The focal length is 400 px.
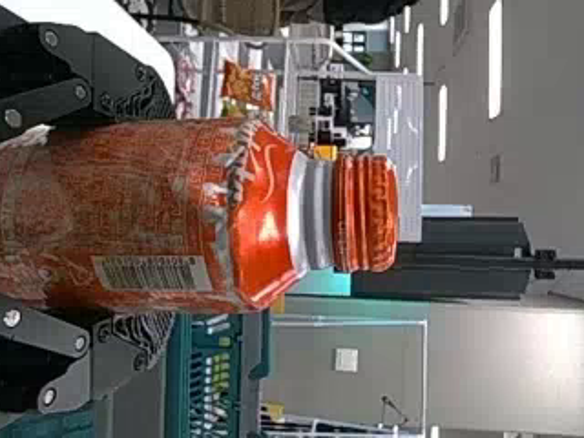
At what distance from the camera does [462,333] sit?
7.116 feet

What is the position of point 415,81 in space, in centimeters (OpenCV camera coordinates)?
(50.7, -56.6, 158.3)

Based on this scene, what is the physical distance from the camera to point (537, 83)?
3274 millimetres

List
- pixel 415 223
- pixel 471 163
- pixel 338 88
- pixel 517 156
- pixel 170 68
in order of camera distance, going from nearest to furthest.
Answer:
pixel 170 68
pixel 415 223
pixel 517 156
pixel 471 163
pixel 338 88

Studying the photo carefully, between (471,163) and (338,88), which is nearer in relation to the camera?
(471,163)

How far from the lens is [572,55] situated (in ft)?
9.135

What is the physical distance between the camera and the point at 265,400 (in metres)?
2.333

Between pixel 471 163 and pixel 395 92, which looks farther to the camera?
pixel 471 163

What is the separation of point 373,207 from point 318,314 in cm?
226.1

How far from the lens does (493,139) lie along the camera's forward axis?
4106 millimetres

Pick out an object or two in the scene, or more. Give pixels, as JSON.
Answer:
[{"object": "ridged red cap", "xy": [367, 214]}]

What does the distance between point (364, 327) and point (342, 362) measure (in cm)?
23.6

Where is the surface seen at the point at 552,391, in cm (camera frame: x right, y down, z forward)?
(144.5, 96.1, 207.9)

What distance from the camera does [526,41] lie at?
3.545 meters

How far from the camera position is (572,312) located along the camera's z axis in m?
2.083

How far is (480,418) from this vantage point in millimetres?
2136

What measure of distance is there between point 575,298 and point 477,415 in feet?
3.528

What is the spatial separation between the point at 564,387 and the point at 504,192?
6.999ft
